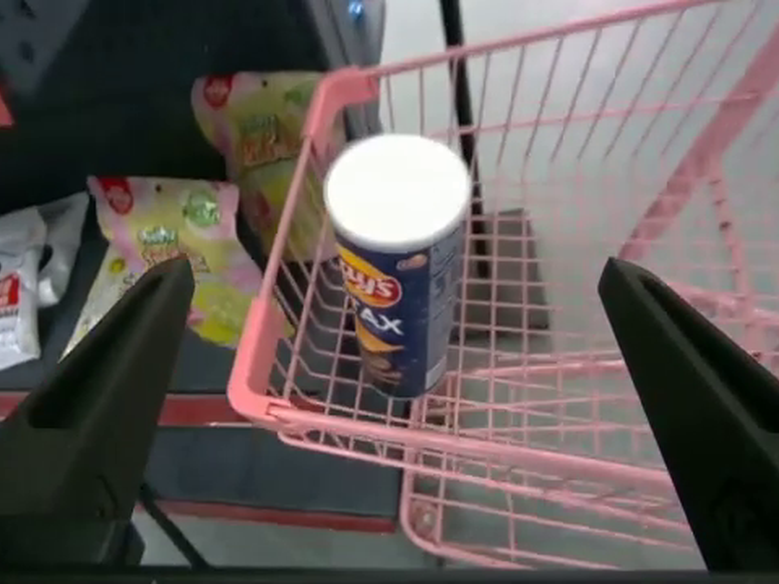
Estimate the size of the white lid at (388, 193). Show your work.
True span ≈ 6.7 cm
Opposite edges: (325, 193), (469, 193)
Span in pixels = 469 - 325 = 144 px
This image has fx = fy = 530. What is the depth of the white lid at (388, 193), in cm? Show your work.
Distance = focal length * true span / span in pixels = 530 * 6.7 / 144 = 24.7 cm
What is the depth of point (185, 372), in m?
0.59
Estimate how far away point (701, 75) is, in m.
1.32
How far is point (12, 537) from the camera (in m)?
0.06
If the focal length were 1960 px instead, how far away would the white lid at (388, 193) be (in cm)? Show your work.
Distance = focal length * true span / span in pixels = 1960 * 6.7 / 144 = 91.2 cm
